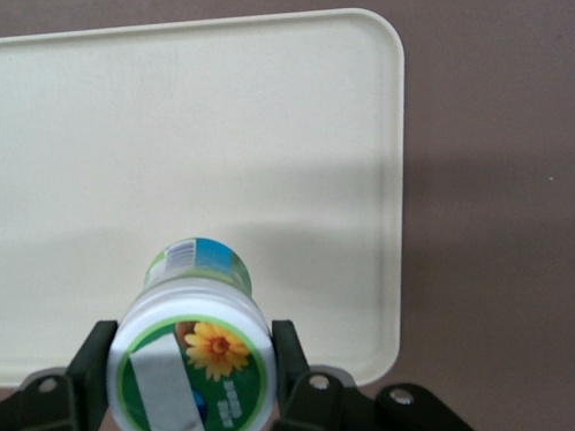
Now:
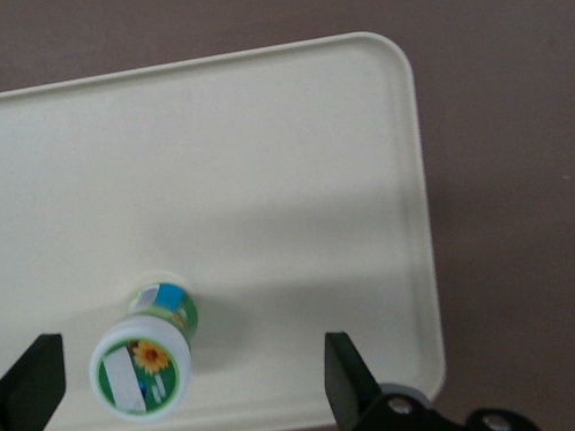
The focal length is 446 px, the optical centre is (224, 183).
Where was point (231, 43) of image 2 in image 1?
[223, 7]
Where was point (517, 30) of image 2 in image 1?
[522, 20]
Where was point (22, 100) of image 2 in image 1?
[12, 48]
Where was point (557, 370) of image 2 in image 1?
[507, 359]
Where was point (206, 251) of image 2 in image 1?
[182, 213]
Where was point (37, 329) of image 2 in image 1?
[18, 269]
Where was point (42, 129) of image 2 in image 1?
[30, 79]
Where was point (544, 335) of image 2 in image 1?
[501, 327]
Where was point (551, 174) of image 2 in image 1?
[533, 172]
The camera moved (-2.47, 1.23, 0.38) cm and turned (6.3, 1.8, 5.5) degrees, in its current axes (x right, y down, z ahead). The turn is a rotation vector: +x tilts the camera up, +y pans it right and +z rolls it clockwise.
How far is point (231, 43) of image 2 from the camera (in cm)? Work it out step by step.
Same point in image 1: (223, 7)
Lens distortion: small
Corrected for the turn = (223, 7) rotated by (-6.3, -1.8, -5.5) degrees = (195, 63)
Disparity in x = 195 - 231 = -36 px
Pixels from centre = 195 - 224 = -29 px
Depth = (focal length × move right - pixels from centre × move ahead) / disparity = (446 × (-2.47) - (-29) × 0.38) / (-36) = (-1101.62 - (-11.02)) / (-36) = -1090.6 / (-36) = 30.3 cm
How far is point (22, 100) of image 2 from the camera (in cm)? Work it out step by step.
Same point in image 1: (12, 48)
Lens distortion: small
Corrected for the turn = (12, 48) rotated by (-6.3, -1.8, -5.5) degrees = (-10, 119)
Disparity in x = -10 - 22 = -32 px
Pixels from centre = -10 - 224 = -234 px
Depth = (focal length × move right - pixels from centre × move ahead) / disparity = (446 × (-2.47) - (-234) × 0.38) / (-32) = (-1101.62 - (-88.92)) / (-32) = -1012.7 / (-32) = 31.6 cm
